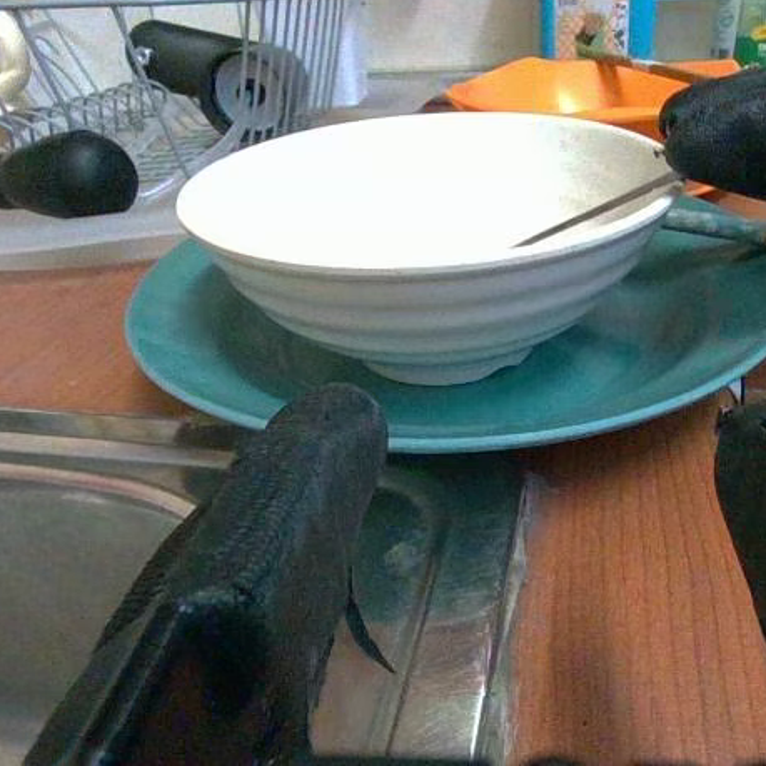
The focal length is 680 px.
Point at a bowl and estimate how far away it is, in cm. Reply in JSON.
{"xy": [369, 232], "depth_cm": 27.7}
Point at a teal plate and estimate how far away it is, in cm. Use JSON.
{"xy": [703, 307], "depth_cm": 23.5}
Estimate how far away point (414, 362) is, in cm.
19.3
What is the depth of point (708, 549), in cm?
17.0
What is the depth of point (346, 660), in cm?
14.6
